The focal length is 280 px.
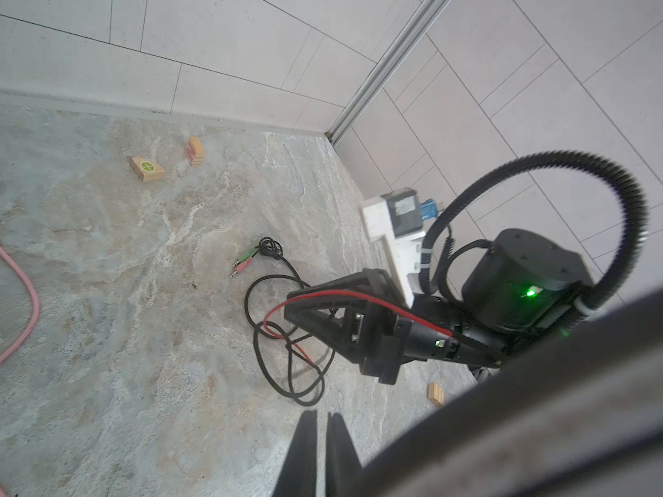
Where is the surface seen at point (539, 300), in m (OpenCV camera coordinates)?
(0.144, 0.035, 0.201)

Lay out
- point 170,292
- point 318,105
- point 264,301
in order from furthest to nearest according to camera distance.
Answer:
1. point 318,105
2. point 264,301
3. point 170,292

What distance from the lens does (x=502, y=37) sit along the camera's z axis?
1.954 feet

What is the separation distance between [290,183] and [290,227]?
4.36 inches

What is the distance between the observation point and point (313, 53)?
22.98 inches

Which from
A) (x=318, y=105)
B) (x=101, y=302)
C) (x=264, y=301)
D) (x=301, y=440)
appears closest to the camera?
(x=301, y=440)

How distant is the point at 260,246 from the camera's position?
1.443 feet

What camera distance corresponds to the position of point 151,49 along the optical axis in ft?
1.33

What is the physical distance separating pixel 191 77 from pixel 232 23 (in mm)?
103

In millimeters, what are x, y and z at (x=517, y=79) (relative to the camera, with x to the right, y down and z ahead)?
(366, -312, 594)

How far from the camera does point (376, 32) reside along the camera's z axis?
636 mm

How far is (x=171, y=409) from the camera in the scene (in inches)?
10.70

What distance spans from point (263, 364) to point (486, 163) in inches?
24.12

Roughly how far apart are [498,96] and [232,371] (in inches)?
27.51

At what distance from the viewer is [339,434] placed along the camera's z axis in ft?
0.26

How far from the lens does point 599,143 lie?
0.54 metres

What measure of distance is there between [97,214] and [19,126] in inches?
5.14

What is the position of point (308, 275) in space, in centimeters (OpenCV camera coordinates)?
(-4.3, 4.6, 49.0)

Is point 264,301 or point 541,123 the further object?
point 541,123

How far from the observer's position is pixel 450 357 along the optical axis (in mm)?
256

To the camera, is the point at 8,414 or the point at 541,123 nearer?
the point at 8,414

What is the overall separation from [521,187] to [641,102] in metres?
0.19

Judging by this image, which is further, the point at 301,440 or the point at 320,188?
the point at 320,188
